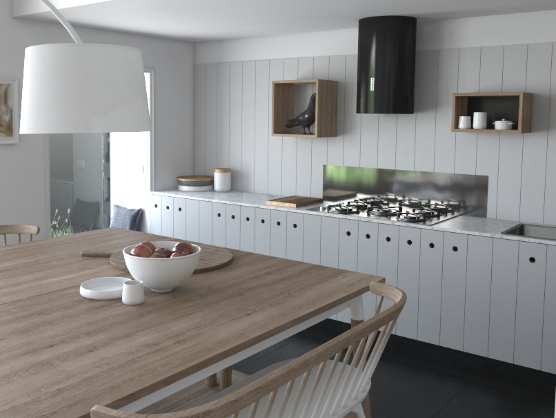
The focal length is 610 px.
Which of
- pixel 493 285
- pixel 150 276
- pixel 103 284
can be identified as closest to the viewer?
pixel 150 276

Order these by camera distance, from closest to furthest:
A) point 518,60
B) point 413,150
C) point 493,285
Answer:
1. point 493,285
2. point 518,60
3. point 413,150

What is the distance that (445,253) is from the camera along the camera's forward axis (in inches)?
156

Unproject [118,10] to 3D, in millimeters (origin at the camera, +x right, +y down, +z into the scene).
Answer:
(-1079, -1332, 3987)

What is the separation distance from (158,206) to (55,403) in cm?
405

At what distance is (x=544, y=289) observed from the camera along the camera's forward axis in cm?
364

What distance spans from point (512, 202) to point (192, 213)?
101 inches

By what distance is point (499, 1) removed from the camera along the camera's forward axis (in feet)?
11.9

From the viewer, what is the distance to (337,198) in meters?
5.05

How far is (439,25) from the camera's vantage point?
14.4ft

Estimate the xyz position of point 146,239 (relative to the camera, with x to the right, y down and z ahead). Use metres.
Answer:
(-0.75, 0.17, 3.46)

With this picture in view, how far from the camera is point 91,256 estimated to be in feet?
9.91

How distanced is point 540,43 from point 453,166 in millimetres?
1005

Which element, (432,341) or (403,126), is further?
(403,126)

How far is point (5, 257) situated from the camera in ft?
9.78

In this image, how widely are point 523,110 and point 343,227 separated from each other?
55.4 inches

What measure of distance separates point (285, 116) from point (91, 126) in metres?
3.29

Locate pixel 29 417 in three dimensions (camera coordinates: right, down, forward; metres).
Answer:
(-0.58, 0.49, 1.44)

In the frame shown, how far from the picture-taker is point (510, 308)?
3.77 m

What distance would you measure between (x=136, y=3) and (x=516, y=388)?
3280 millimetres

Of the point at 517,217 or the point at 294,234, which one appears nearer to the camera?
the point at 517,217

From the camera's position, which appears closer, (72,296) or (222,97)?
(72,296)

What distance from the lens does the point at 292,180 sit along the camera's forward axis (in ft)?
17.4
